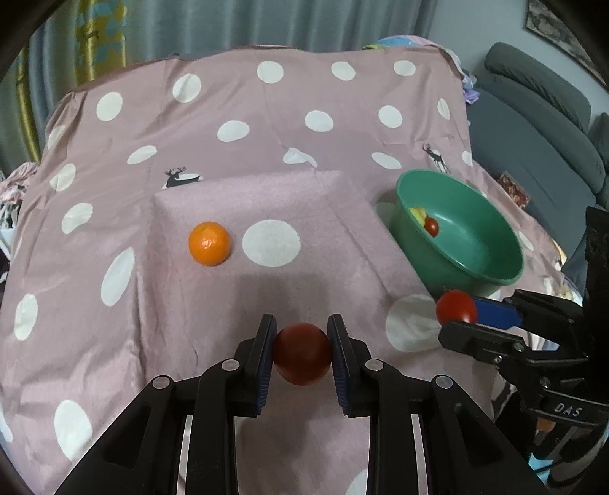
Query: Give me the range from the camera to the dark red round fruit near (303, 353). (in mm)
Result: 98 millimeters.
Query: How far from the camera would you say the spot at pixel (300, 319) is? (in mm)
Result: 220 millimeters.
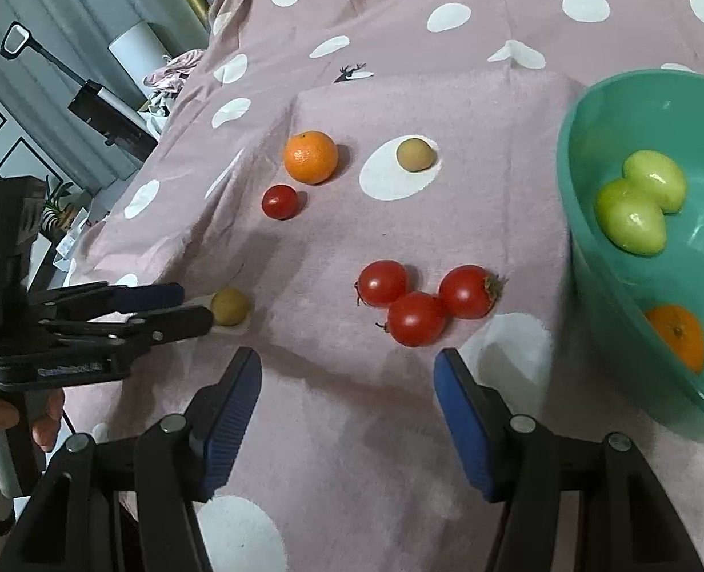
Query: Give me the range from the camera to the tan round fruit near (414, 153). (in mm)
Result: 241 millimeters.
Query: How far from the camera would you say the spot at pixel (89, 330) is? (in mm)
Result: 145 millimeters.
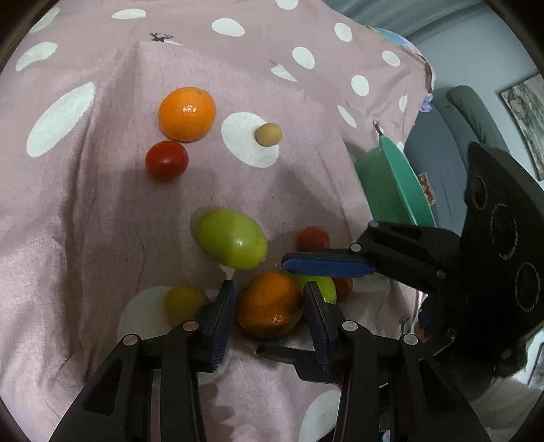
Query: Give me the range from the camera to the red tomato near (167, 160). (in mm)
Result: 118 millimeters.
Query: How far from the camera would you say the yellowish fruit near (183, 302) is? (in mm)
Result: 102 millimeters.
